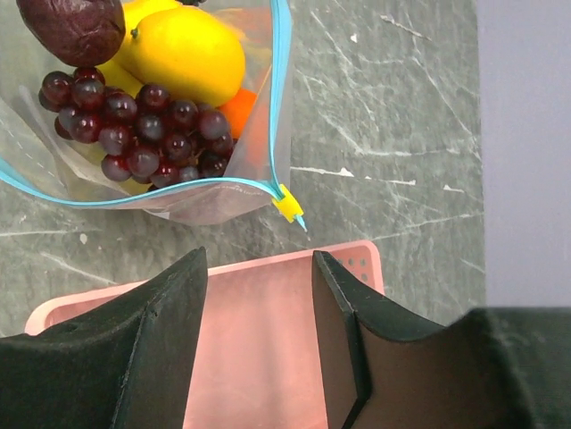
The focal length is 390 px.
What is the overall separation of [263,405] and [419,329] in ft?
1.205

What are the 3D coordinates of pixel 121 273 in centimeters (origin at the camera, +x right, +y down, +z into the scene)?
(-14.4, 5.2, 33.4)

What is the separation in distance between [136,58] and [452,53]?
0.525m

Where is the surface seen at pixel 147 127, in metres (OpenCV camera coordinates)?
(-0.089, -0.056, 0.245)

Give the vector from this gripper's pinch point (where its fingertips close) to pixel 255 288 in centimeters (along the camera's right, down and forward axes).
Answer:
(-2.1, 5.8, 25.0)

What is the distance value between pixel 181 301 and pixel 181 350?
0.014 meters

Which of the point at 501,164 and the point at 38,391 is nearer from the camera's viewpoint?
the point at 38,391

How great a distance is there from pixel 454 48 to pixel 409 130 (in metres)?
0.182

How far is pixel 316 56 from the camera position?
464 millimetres

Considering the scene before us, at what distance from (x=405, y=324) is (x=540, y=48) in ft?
2.169

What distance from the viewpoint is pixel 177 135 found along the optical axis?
251mm

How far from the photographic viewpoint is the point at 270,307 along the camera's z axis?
1.336 feet

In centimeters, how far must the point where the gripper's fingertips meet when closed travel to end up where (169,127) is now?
14.6

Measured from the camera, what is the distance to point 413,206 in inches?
21.14

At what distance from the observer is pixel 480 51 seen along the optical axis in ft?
2.121

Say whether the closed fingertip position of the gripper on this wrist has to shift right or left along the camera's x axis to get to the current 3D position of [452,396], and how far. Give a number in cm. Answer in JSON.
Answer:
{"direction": "right", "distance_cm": 2.8}

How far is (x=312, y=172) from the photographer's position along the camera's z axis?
45.1 cm

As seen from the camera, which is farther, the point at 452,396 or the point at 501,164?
the point at 501,164

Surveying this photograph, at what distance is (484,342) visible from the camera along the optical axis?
0.035 metres

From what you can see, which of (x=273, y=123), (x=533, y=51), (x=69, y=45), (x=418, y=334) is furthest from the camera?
(x=533, y=51)

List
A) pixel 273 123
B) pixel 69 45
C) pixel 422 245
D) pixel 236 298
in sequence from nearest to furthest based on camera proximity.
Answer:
pixel 273 123, pixel 69 45, pixel 236 298, pixel 422 245

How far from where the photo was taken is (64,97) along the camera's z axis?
0.240 metres

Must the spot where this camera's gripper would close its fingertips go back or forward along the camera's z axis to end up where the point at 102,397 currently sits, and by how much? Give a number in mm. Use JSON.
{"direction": "back", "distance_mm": 90}

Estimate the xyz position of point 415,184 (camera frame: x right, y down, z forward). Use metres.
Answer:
(0.179, -0.041, 0.541)

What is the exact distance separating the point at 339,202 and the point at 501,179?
0.308 metres

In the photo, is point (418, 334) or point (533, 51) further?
point (533, 51)

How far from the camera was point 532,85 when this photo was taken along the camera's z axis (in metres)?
0.579
